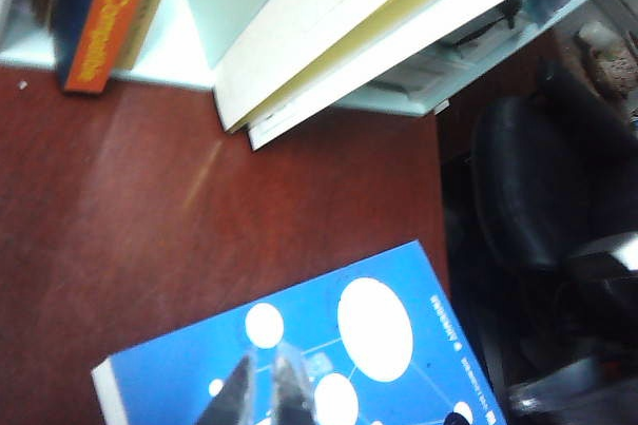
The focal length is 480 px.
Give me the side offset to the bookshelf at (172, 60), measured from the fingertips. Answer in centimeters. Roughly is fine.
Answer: Just about 8 centimeters left.
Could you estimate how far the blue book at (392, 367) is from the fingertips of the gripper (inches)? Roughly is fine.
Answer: About 9 inches straight-line.
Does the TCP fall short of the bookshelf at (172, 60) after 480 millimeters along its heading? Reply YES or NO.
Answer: NO
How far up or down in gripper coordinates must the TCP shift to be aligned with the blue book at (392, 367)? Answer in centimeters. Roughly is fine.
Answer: You'd move 16 centimeters down.
